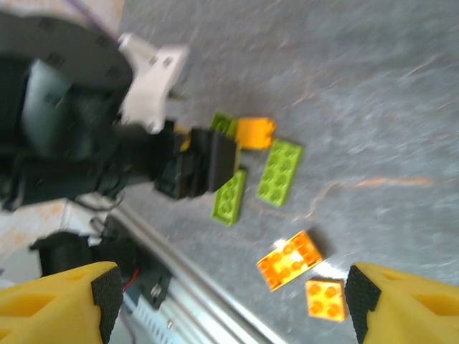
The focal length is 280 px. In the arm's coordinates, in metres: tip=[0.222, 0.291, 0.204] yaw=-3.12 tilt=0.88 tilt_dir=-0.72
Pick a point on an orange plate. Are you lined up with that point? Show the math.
Orange plate: pixel (290, 259)
Going straight down, the gripper lands at: (382, 228)
Gap right in the picture ≈ -0.077 m
Gap up in the picture ≈ -0.033 m
Picture right, in the arm's axes = (cos(yaw), sin(yaw)) = (cos(-3.12), sin(-3.12)) = (-1.000, -0.022)
Picture up, in the arm's axes = (-sin(yaw), cos(yaw)) = (0.022, -1.000)
Move = gap right · picture right + gap up · picture up = -0.077 · (-1.000, -0.022) + (-0.033) · (0.022, -1.000) = (0.076, 0.035) m
Target = tip + move = (0.222, 0.291) + (0.076, 0.035) = (0.298, 0.326) m
Distance to move = √(0.076² + 0.035²) = 0.084 m
Lined up (within 0.02 m)? 0.084 ≥ 0.02, so no
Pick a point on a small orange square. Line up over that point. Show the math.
Small orange square: pixel (324, 297)
Going straight down, the gripper lands at: (382, 228)
Gap right in the picture ≈ -0.048 m
Gap up in the picture ≈ -0.065 m
Picture right, in the arm's axes = (cos(yaw), sin(yaw)) = (cos(-3.12), sin(-3.12)) = (-1.000, -0.022)
Picture up, in the arm's axes = (-sin(yaw), cos(yaw)) = (0.022, -1.000)
Move = gap right · picture right + gap up · picture up = -0.048 · (-1.000, -0.022) + (-0.065) · (0.022, -1.000) = (0.047, 0.066) m
Target = tip + move = (0.222, 0.291) + (0.047, 0.066) = (0.269, 0.357) m
Distance to move = √(0.047² + 0.066²) = 0.081 m
Already lined up (within 0.02 m)? 0.081 ≥ 0.02, so no
